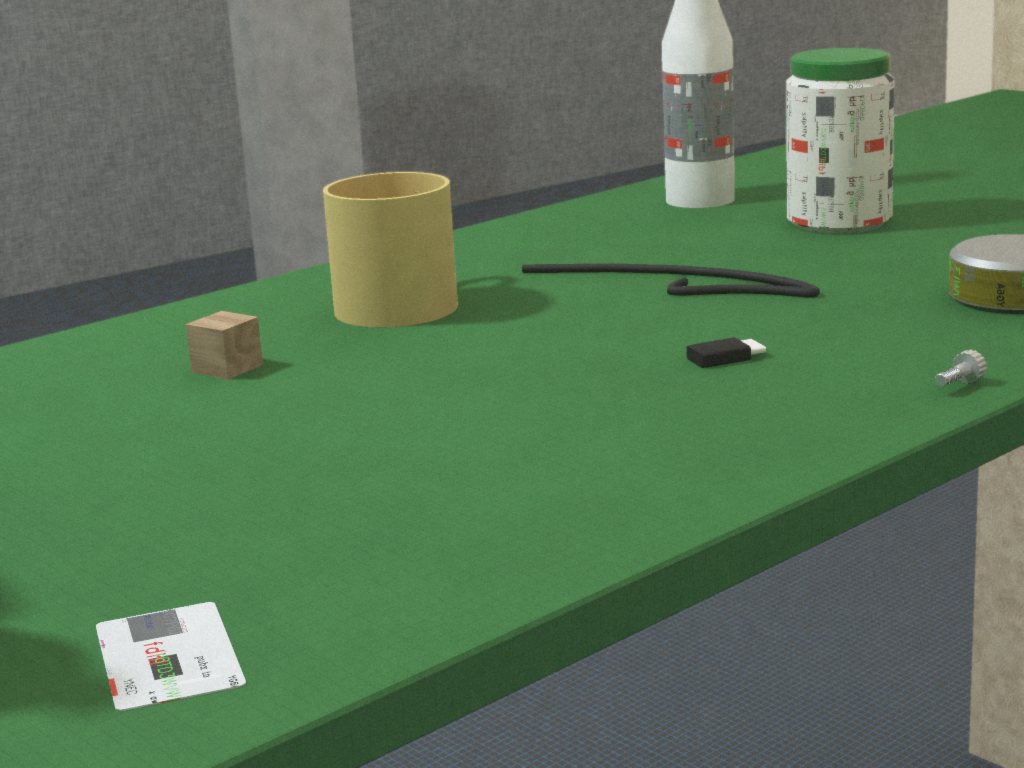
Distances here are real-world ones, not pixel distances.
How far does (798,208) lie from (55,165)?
3.619 metres

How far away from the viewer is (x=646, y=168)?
19.006 feet

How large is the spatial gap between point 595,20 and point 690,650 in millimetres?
3395

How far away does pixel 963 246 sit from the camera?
46.77 inches

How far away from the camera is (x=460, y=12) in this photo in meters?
5.274

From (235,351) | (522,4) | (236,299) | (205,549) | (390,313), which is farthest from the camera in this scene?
(522,4)

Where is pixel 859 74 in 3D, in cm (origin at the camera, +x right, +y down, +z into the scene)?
(26.8, -23.9, 133.7)

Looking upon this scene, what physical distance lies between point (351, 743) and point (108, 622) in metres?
0.147

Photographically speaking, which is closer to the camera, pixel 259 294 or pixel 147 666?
pixel 147 666

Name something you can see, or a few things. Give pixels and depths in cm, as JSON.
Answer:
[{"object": "mug", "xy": [391, 248], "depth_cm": 118.6}, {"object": "card", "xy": [168, 656], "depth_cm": 75.0}]

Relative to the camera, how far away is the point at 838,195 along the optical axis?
1364 mm

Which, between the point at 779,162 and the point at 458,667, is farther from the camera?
the point at 779,162

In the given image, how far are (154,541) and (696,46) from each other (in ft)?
2.483

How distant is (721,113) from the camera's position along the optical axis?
1.470m

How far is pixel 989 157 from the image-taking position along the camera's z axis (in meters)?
1.618

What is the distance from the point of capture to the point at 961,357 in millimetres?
1024

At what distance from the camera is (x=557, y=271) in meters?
1.312

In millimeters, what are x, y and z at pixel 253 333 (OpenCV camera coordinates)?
(-168, -33, 1126)
